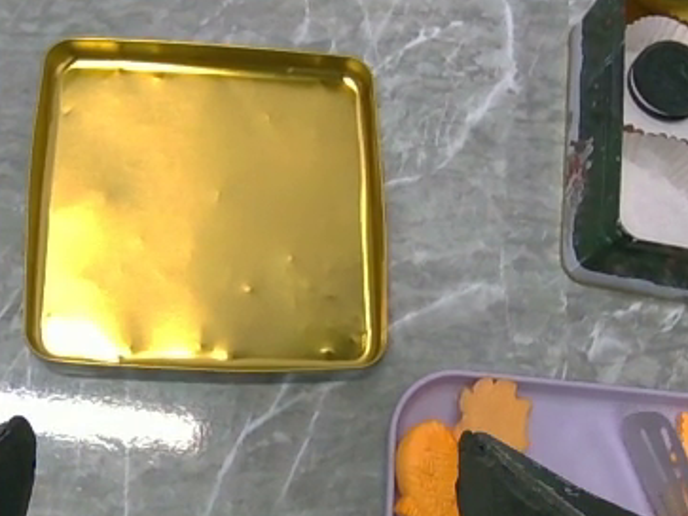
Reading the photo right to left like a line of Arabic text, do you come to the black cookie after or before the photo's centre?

before

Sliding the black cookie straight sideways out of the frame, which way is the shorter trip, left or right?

right

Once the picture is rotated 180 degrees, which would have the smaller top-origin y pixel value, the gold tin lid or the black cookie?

the gold tin lid

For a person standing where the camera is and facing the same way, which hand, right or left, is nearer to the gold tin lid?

left

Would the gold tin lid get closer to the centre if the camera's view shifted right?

no

